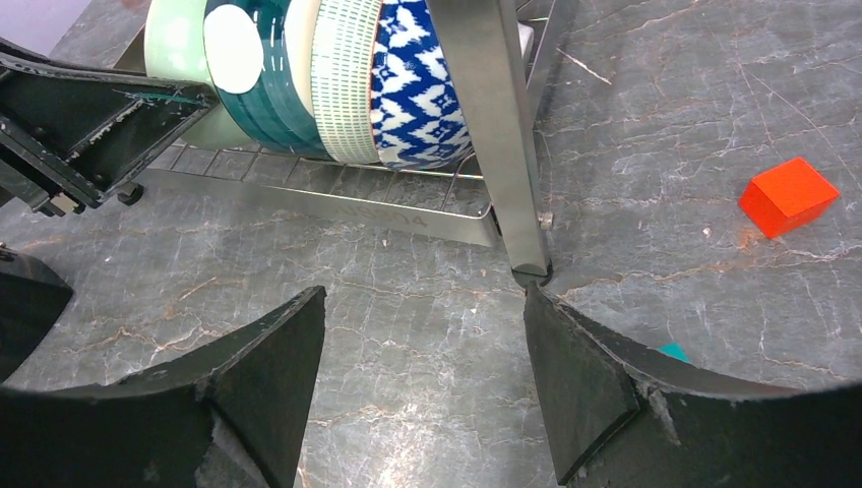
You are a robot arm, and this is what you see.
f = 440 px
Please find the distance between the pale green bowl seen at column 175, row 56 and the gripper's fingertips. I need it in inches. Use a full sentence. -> The gap from the gripper tips to the pale green bowl seen at column 175, row 56 is around 7.6 inches.
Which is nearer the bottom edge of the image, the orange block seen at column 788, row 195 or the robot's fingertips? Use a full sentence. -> The robot's fingertips are nearer the bottom of the image than the orange block seen at column 788, row 195.
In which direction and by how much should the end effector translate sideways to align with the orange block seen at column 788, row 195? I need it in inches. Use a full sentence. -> With respect to the gripper tips, the lateral displacement of the orange block seen at column 788, row 195 is 6.8 inches right.
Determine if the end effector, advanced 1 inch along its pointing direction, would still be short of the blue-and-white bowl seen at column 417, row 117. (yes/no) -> Yes.
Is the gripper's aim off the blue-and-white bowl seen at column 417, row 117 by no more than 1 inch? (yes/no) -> Yes.
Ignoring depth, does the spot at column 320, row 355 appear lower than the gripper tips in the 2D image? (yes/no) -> Yes.
